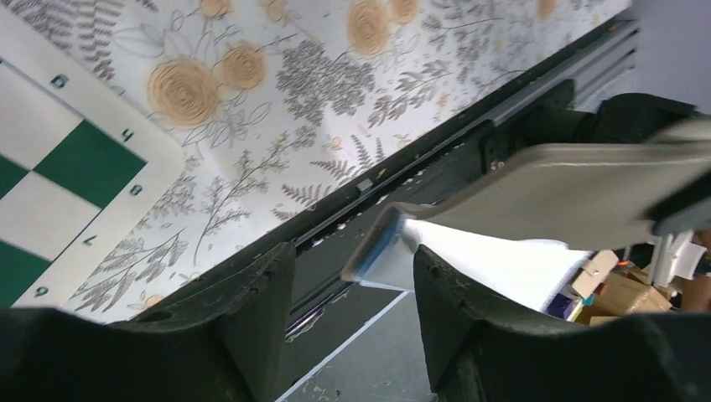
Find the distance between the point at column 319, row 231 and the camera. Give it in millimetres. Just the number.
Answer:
314
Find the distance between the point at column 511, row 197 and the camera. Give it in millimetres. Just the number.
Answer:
92
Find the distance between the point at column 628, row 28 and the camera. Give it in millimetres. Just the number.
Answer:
552
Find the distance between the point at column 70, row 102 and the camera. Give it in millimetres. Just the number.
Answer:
185
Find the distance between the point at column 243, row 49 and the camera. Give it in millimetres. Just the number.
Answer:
229
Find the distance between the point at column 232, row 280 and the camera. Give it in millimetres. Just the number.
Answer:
101
